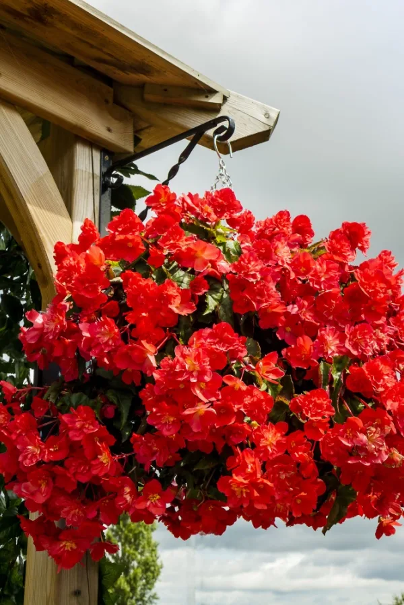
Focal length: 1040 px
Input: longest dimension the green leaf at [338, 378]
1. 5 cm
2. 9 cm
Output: 2
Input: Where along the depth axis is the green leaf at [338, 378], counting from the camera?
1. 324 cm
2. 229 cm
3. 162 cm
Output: 3
